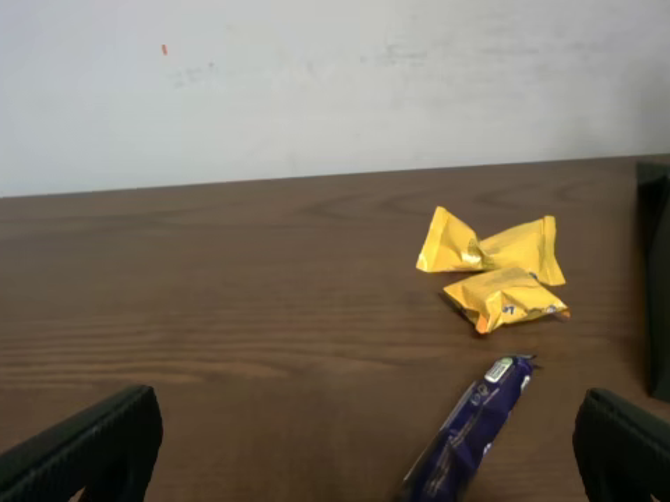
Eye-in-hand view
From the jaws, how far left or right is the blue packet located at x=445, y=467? right 1.7 inches
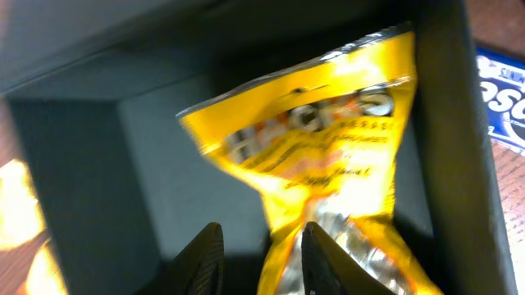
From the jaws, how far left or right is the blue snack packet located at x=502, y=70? right 4.4 inches
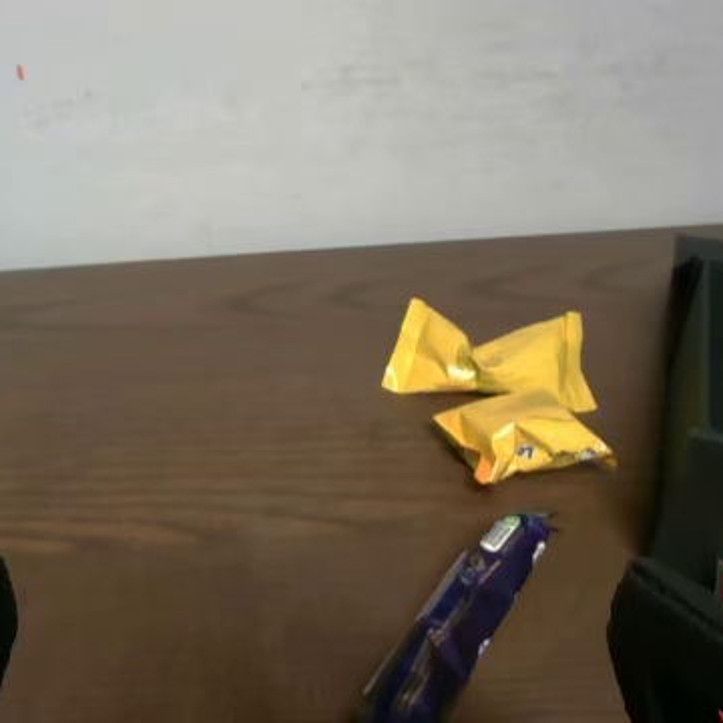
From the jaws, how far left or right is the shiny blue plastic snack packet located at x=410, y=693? right 1.4 inches
